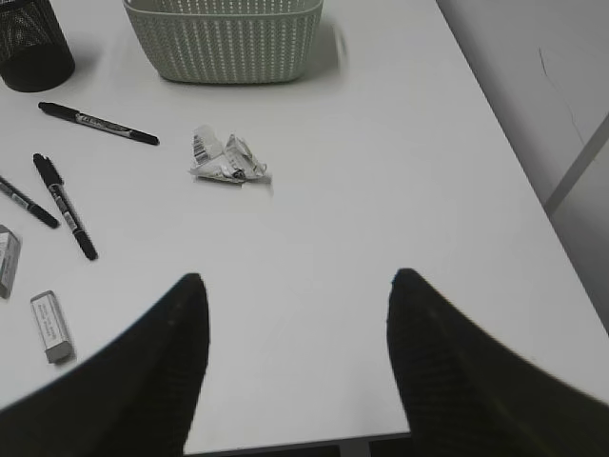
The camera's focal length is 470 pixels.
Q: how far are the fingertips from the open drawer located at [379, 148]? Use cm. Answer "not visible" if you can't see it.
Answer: not visible
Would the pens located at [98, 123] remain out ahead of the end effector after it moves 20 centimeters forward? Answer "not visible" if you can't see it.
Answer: Yes
